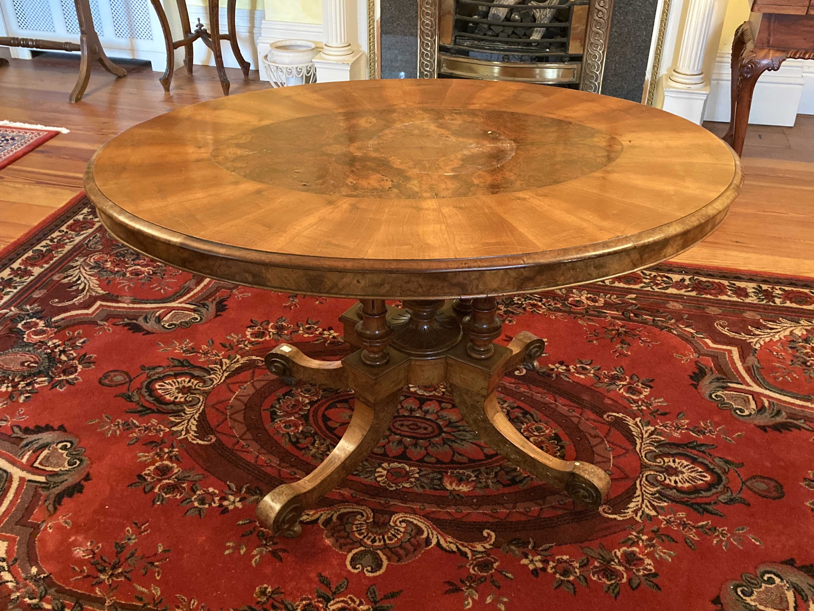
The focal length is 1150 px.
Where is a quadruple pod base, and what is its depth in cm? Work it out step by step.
Location: (418, 363)
Opposite edges: (274, 373), (536, 368)
Size in the image = √((536 − 274)² + (373 − 368)²) = 262 px
Physical size ≈ 53.1 cm
Depth = focal length × physical size ÷ size in the image = 1150 × 53.1 ÷ 262 = 233.1 cm
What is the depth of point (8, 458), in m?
2.421
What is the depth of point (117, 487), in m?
2.343
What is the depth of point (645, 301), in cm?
302.0
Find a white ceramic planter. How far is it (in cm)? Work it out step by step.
Location: (291, 63)
Opposite edges: (265, 70), (318, 51)
Size in the image = √((318 − 265)² + (70 − 51)²) = 56 px
Physical size ≈ 21.9 cm
Depth = focal length × physical size ÷ size in the image = 1150 × 21.9 ÷ 56 = 449.7 cm
